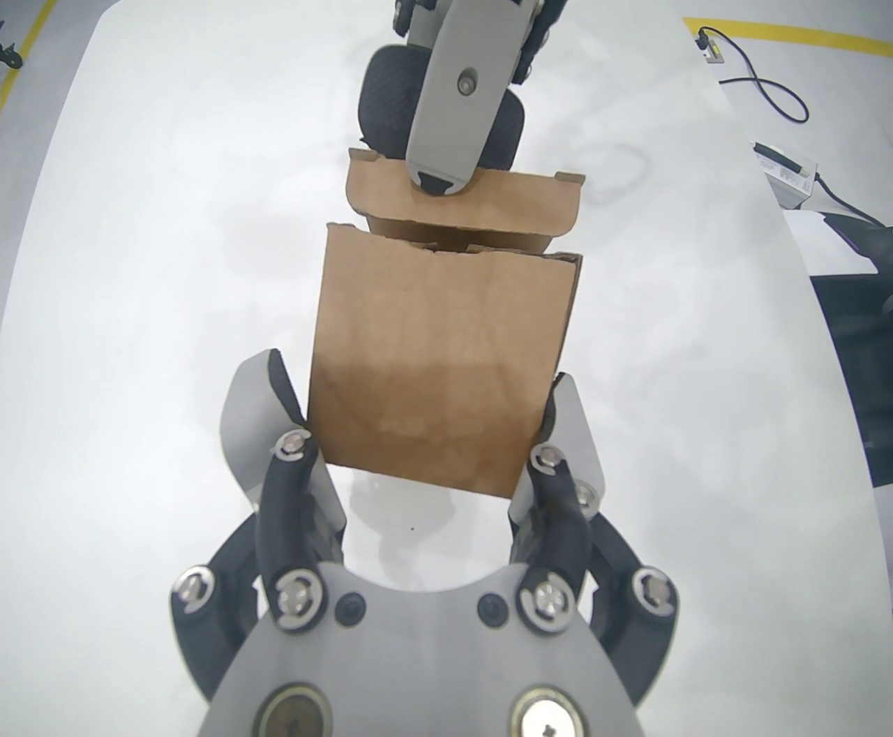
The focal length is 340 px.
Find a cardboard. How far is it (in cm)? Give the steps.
Location: (500, 208)
Edge pixels: (346, 193), (576, 218)
Size in the image = √((576 - 346)² + (218 - 193)²) = 231 px
Physical size ≈ 7.1 cm
Depth = focal length · physical size / size in the image = 340 · 7.1 / 231 = 10.5 cm
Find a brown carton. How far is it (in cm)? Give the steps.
Location: (435, 349)
Edge pixels: (425, 482), (461, 193)
Size in the image = √((461 - 425)² + (482 - 193)²) = 291 px
Physical size ≈ 9.1 cm
Depth = focal length · physical size / size in the image = 340 · 9.1 / 291 = 10.6 cm
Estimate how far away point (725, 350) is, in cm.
20.3
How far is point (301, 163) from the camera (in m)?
0.239
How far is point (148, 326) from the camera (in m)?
0.213
